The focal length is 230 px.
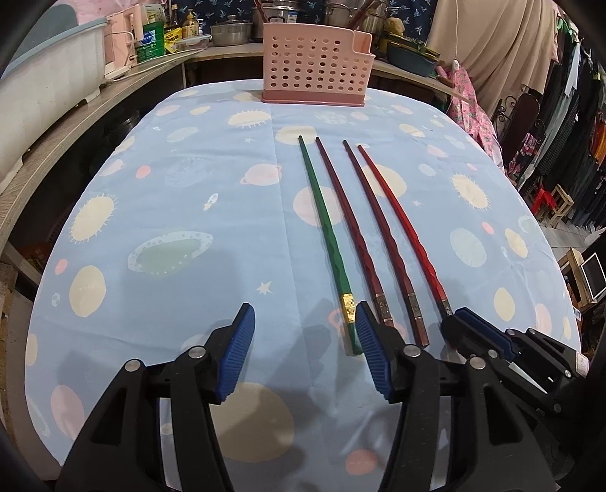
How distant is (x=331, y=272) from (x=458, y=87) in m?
1.22

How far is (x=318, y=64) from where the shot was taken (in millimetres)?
286

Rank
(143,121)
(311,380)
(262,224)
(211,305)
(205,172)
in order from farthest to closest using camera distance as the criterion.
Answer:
1. (143,121)
2. (205,172)
3. (262,224)
4. (211,305)
5. (311,380)

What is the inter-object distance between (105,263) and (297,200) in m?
0.18

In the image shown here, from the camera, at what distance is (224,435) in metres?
0.09

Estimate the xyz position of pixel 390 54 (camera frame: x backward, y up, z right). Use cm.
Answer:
(-67.3, 79.5, 36.1)

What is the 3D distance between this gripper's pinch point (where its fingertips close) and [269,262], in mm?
46

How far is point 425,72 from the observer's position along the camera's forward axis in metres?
0.67

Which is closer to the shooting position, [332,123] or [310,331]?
[310,331]

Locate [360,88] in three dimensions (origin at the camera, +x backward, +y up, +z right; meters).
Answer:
(-0.336, 0.278, 0.100)

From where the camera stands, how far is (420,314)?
0.14m

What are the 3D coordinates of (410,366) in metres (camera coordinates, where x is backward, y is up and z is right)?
(-0.068, -0.043, 0.037)

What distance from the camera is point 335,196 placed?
0.675 ft

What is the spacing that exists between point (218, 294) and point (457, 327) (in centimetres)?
16.3

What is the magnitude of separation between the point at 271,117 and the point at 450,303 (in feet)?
1.02

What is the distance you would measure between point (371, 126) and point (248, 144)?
0.607 ft

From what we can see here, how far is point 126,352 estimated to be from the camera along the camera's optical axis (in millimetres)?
111

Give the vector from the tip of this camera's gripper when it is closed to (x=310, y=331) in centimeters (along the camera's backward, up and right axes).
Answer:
(-0.6, -1.8, 0.5)

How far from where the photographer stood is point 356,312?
11.8 centimetres

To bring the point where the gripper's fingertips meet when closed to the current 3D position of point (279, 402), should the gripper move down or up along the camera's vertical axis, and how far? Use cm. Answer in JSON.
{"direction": "down", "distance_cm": 5.4}

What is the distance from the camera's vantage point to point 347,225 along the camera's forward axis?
18.7 cm

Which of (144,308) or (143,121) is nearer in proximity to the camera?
(144,308)

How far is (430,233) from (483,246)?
0.237 ft

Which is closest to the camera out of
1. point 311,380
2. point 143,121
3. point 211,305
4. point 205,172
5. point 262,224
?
point 311,380

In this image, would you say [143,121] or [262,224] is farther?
[143,121]

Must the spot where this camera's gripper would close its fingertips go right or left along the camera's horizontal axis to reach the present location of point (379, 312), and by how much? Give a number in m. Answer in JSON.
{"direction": "right", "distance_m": 0.051}

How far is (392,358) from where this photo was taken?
2.85 inches
